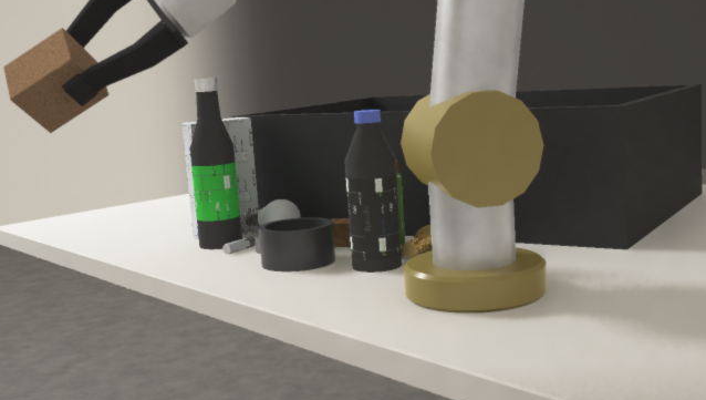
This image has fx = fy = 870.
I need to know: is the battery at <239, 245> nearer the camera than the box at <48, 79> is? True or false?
False.

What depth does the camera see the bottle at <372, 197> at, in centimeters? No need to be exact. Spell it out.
One hundred centimetres.

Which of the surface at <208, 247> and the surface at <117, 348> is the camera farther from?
The surface at <117, 348>.

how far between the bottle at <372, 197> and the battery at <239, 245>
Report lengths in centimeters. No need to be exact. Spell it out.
Twenty-five centimetres.

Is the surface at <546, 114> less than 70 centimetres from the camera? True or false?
False.

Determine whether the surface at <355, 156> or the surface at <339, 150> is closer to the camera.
The surface at <355, 156>.

